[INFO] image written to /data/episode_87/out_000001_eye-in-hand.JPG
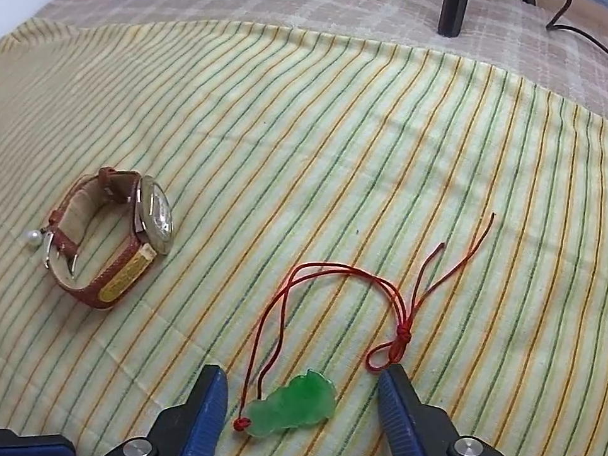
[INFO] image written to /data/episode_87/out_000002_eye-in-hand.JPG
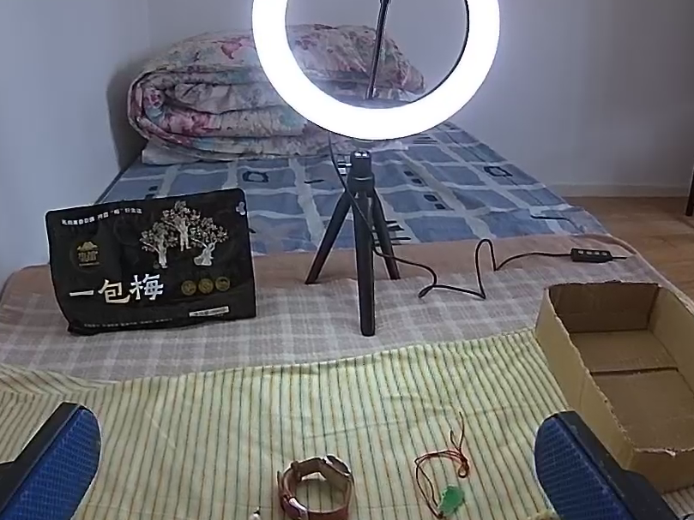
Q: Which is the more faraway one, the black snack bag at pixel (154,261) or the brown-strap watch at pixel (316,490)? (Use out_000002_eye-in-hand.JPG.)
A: black snack bag
